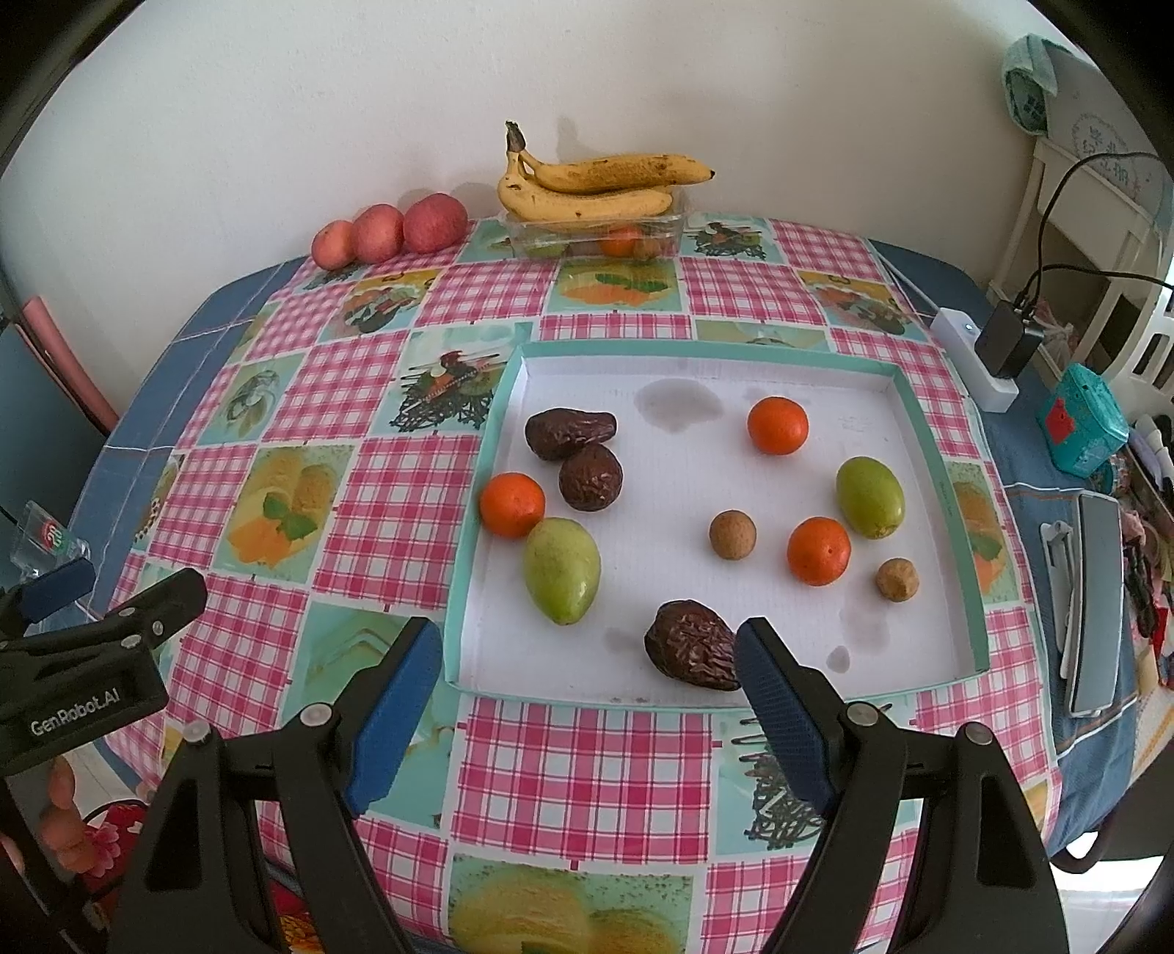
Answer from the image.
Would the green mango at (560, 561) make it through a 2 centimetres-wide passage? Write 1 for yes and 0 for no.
0
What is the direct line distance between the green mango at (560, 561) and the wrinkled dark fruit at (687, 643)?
Best guess: 7 centimetres.
